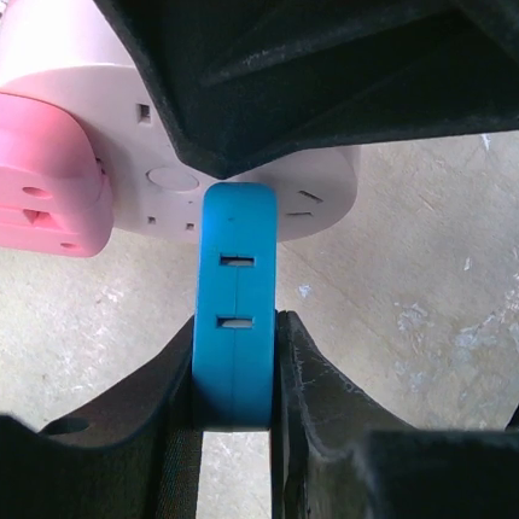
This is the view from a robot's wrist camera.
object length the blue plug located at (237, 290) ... 5.2 cm
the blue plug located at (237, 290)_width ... 1.6 cm
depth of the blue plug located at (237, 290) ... 10.8 cm
